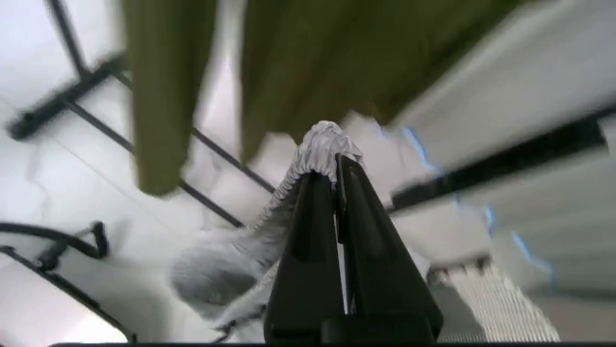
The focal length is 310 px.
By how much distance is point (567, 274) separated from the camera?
129.7 centimetres

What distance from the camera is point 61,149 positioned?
2.457 feet

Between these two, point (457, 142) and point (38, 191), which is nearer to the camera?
point (38, 191)

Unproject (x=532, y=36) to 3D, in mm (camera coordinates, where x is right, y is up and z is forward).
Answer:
(576, 348, 785)

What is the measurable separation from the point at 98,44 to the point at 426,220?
1211 mm

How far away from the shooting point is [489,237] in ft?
4.260

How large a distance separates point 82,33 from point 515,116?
4.258ft

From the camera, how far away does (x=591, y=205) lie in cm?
100.9

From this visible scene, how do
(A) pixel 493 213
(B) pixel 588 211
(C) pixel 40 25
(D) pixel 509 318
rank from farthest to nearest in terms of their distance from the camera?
(A) pixel 493 213 > (B) pixel 588 211 > (C) pixel 40 25 > (D) pixel 509 318

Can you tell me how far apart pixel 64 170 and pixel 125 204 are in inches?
6.26

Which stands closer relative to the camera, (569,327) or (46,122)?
(46,122)

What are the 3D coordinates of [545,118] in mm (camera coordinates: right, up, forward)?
(707, 163, 914)

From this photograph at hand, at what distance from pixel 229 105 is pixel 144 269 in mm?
526

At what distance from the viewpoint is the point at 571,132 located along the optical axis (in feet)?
1.023

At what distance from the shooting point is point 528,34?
78.0 cm

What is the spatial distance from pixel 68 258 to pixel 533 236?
155.8 centimetres

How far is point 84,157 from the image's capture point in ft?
2.505

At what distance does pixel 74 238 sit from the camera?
27.63 inches

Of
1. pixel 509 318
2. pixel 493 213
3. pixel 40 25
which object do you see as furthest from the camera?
pixel 493 213

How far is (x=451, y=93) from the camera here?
1.013m

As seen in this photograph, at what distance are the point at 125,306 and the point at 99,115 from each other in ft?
1.592

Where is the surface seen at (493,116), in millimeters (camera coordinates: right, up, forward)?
(599, 183, 994)
